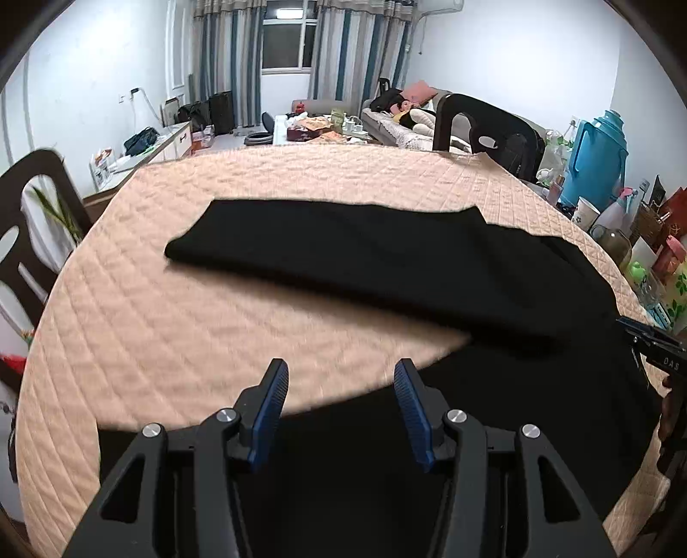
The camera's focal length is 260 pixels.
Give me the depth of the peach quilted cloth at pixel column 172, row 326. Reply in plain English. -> The camera sees the peach quilted cloth at pixel column 172, row 326 at a depth of 17.6 cm.
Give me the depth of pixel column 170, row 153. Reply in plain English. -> The camera sees pixel column 170, row 153 at a depth of 167.1 cm.
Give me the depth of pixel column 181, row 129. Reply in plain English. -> The camera sees pixel column 181, row 129 at a depth of 182.6 cm.
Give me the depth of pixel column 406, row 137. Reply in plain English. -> The camera sees pixel column 406, row 137 at a depth of 192.9 cm.
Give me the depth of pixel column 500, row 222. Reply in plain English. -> The camera sees pixel column 500, row 222 at a depth of 34.3 cm.
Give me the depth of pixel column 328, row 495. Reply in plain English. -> The camera sees pixel column 328, row 495 at a depth of 11.5 cm.
